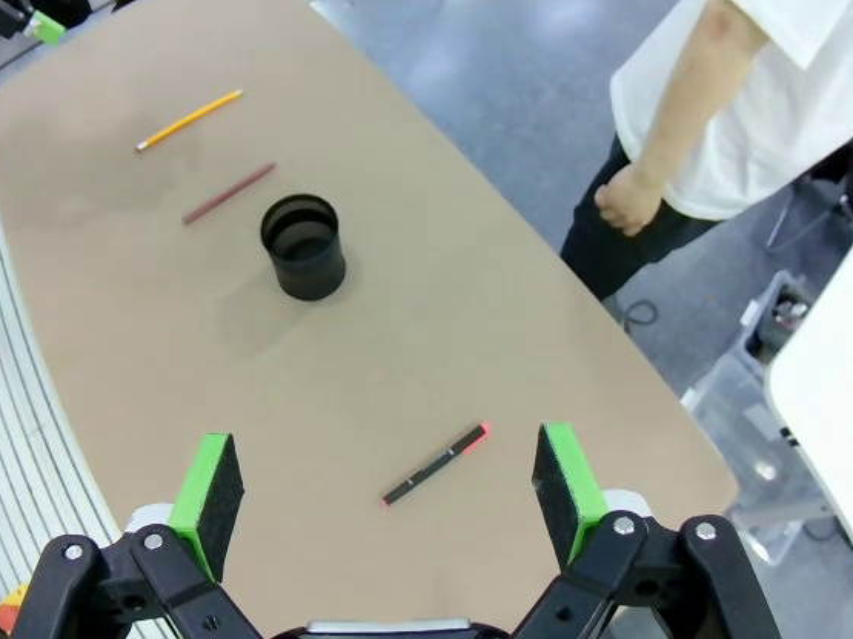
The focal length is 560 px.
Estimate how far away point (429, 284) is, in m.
0.642
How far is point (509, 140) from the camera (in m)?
1.899
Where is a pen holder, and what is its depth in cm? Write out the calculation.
Location: (302, 240)
Opposite edges: (293, 195), (311, 299)
Apparent size = √((311 - 293)² + (299 - 195)²) = 106 px
True size ≈ 11.9 cm
Depth = focal length · true size / apparent size = 560 · 11.9 / 106 = 62.9 cm
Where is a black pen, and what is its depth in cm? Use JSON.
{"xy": [481, 430], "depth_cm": 56.3}
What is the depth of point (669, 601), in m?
0.083
